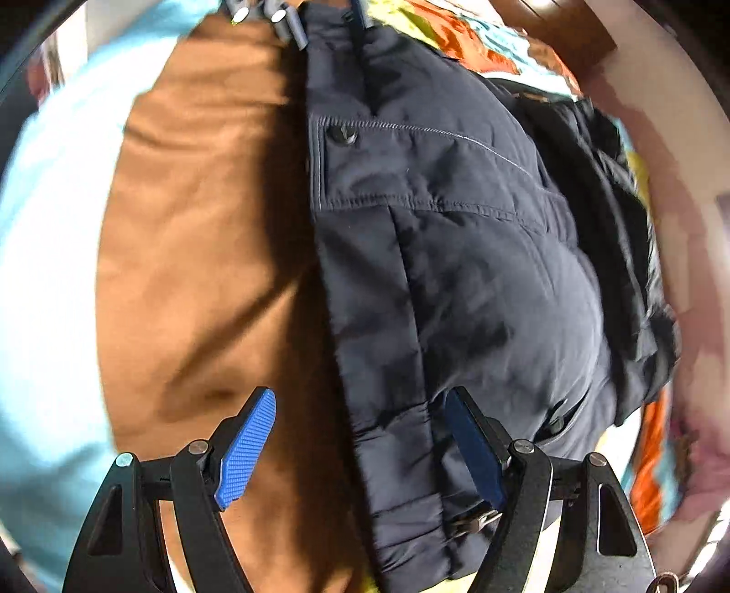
(1) How far is pixel (132, 346) from me, looking through this camera?
Solution: Roughly 9.1 centimetres.
(2) Estimate how far from the lens pixel (382, 499) is.
Solution: Roughly 11.5 centimetres.
(3) Find the depth of pixel (300, 206).
Solution: Roughly 14.6 centimetres.
(4) Estimate the camera's range to pixel (377, 434).
Solution: Roughly 12.3 centimetres.
(5) For the log: distance between pixel (382, 499) and pixel (132, 346)?
Solution: Roughly 13.4 centimetres.
(6) Distance between pixel (300, 206) and pixel (460, 234) please
Solution: Roughly 8.8 centimetres.
